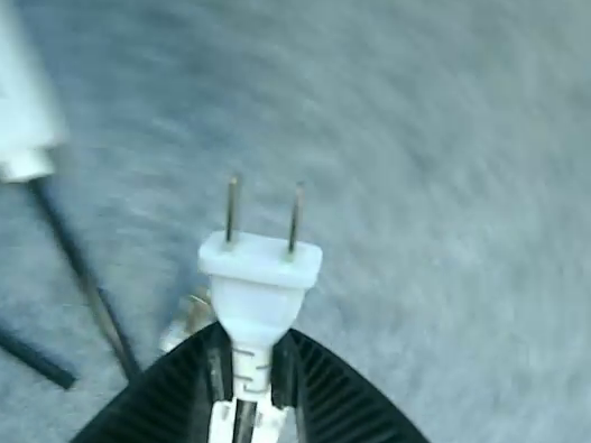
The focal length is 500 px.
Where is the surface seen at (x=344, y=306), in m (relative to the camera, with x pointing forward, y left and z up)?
(0.188, -0.018, -0.032)

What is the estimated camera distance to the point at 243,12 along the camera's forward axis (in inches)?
6.37

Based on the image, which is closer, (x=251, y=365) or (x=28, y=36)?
(x=251, y=365)

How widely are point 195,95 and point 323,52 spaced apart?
4.4 centimetres

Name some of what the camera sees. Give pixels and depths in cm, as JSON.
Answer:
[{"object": "white two-prong plug", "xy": [259, 268], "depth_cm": 11.0}]

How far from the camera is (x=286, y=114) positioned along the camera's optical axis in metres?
0.17

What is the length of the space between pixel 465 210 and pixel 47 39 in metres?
0.15

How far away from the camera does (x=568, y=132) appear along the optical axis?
0.610ft

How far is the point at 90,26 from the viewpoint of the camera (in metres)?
0.16

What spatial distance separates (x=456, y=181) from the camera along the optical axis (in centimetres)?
18.3

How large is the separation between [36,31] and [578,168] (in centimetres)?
19.0

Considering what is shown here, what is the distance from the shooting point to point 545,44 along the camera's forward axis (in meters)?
0.18

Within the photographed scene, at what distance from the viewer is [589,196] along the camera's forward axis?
0.19 metres

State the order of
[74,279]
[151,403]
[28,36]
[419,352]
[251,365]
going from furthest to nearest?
1. [419,352]
2. [74,279]
3. [28,36]
4. [251,365]
5. [151,403]

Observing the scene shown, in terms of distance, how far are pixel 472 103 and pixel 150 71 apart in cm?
10.9

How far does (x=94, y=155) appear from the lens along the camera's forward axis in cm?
16.6

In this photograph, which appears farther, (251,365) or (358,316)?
(358,316)

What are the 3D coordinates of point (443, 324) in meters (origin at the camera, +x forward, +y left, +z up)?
(0.194, -0.057, -0.040)
